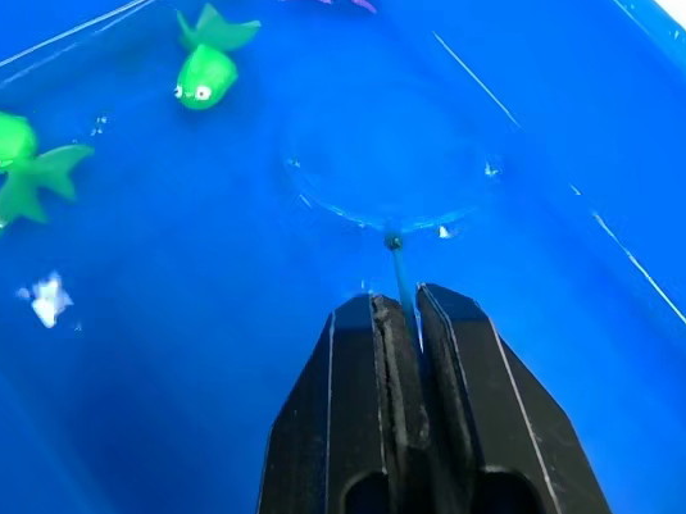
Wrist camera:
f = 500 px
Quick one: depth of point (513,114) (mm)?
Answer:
I'd estimate 167 millimetres.
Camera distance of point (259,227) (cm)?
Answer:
It's 15.5 centimetres away.
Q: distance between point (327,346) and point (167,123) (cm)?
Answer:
11.8 centimetres or so.
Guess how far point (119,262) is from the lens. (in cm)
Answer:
Roughly 14.8 centimetres from the viewpoint.
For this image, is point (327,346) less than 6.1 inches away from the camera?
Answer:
yes
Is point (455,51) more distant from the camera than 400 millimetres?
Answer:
no
